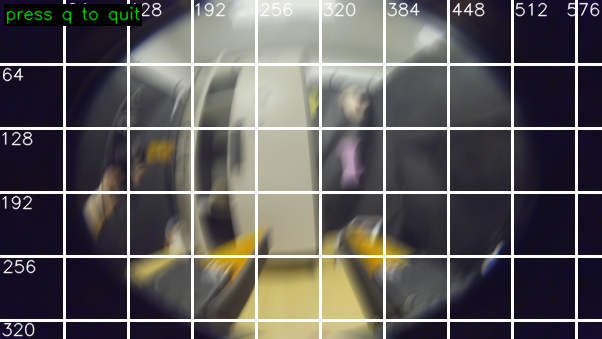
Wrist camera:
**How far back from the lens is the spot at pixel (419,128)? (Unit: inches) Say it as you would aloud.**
thirty inches

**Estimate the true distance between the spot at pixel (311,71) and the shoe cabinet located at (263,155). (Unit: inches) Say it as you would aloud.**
forty-eight inches

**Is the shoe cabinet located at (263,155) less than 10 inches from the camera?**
no

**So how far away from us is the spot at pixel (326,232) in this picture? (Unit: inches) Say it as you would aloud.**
thirty-eight inches

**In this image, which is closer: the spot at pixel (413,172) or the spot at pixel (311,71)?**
the spot at pixel (413,172)

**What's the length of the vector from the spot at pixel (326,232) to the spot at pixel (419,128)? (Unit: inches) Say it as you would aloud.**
forty-one inches

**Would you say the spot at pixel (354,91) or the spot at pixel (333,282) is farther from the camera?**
the spot at pixel (354,91)

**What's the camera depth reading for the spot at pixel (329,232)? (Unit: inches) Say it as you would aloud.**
thirty-eight inches

